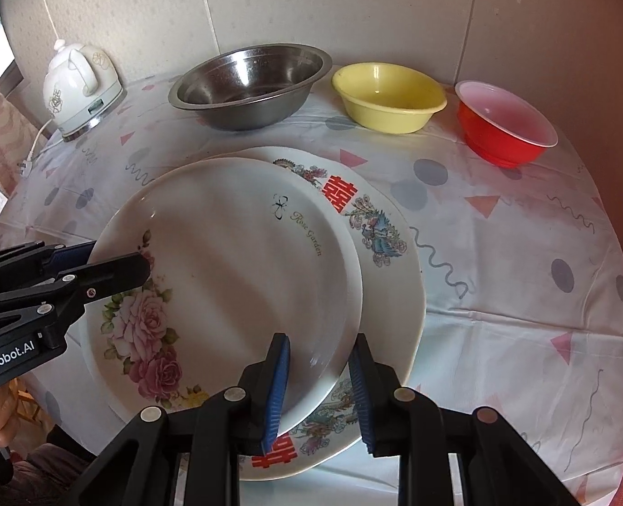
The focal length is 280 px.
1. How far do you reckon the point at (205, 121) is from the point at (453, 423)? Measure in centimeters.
31.1 cm
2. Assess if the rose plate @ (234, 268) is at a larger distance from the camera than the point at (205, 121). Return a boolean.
false
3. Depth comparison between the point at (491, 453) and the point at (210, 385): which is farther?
the point at (210, 385)
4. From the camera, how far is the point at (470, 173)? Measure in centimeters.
21.7 cm
